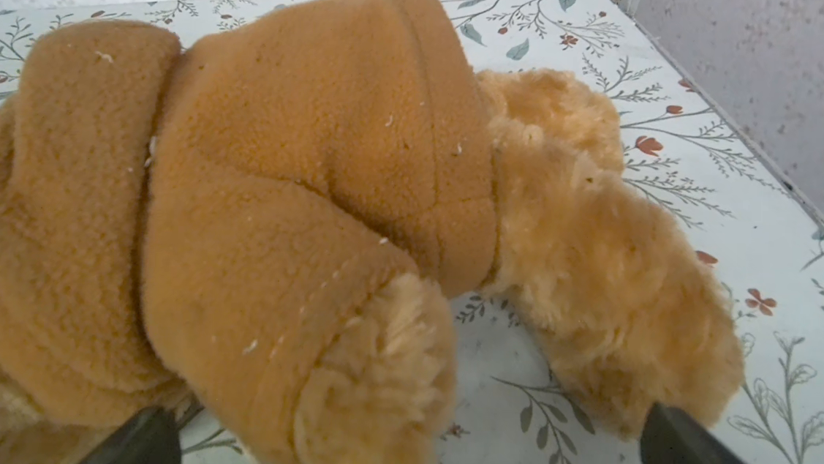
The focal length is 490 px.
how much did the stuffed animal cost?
Can't tell the price from the photo.

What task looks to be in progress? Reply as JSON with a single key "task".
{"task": "reaching for or handling a plush toy with the gripper"}

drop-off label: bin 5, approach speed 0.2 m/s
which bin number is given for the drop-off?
The drop-off is bin 5.

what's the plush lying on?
a white surface with a leafy floral print

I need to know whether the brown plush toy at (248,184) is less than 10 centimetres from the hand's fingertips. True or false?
True.

